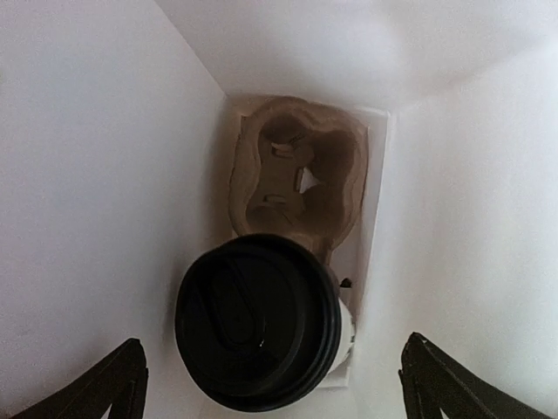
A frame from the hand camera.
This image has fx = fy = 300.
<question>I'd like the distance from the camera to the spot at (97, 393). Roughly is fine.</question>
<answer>about 0.06 m</answer>
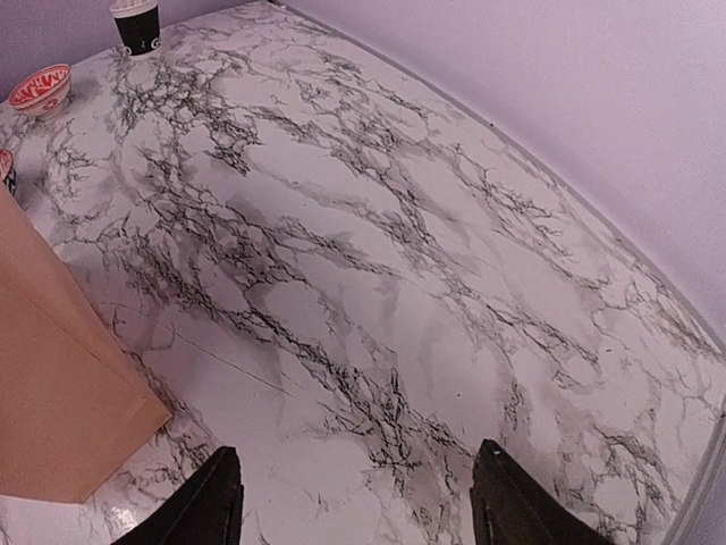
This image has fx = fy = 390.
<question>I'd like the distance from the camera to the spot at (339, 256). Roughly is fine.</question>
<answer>about 0.36 m</answer>
